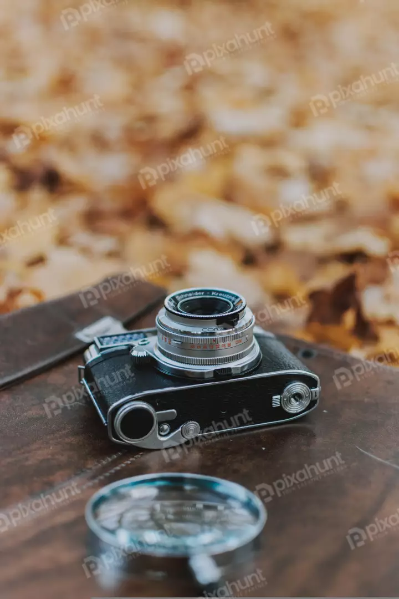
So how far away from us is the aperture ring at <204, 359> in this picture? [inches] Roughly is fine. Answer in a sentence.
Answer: In this image, the depth of the aperture ring at <204, 359> is roughly 21 in.
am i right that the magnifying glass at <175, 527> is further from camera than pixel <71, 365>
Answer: No.
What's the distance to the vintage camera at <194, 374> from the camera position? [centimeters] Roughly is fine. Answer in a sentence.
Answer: Measured from the camera, the vintage camera at <194, 374> is 53 cm away.
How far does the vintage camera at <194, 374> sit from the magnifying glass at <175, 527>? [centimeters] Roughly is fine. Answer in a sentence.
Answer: The vintage camera at <194, 374> lies at a distance from the magnifying glass at <175, 527> of about 9 cm.
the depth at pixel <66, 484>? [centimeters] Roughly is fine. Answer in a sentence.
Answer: Along the camera's viewing axis, pixel <66, 484> is 51 cm out.
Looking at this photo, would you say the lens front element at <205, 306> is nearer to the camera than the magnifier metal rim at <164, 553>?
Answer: No.
